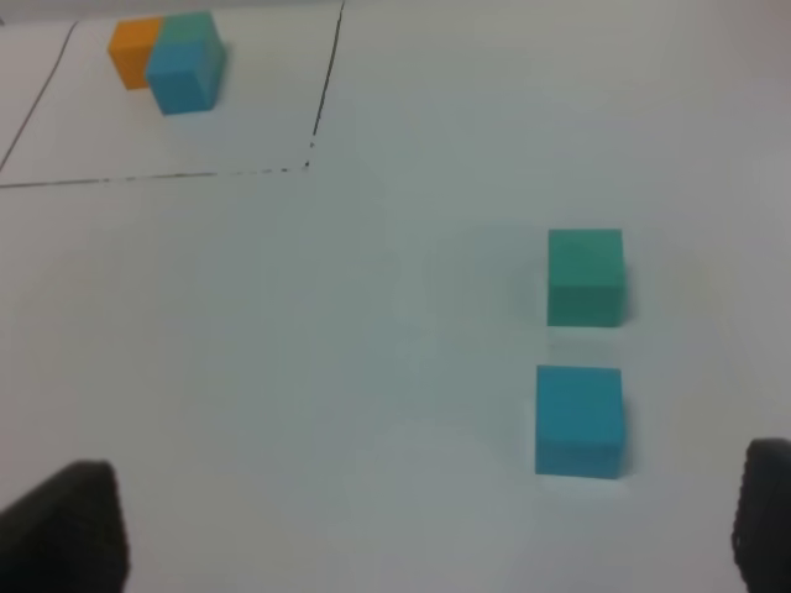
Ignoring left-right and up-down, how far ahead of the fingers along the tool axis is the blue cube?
20.7 cm
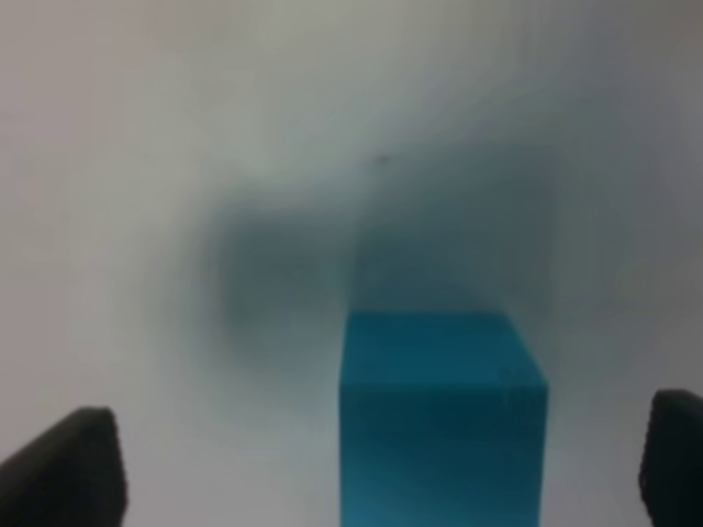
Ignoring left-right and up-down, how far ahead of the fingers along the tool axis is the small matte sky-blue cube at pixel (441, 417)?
0.7 cm
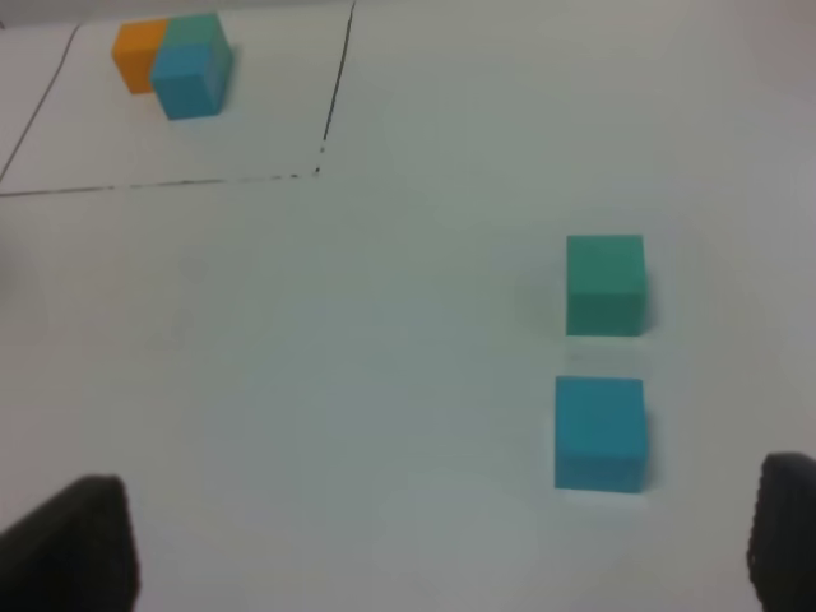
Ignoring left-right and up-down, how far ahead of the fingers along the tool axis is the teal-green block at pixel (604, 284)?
28.3 cm
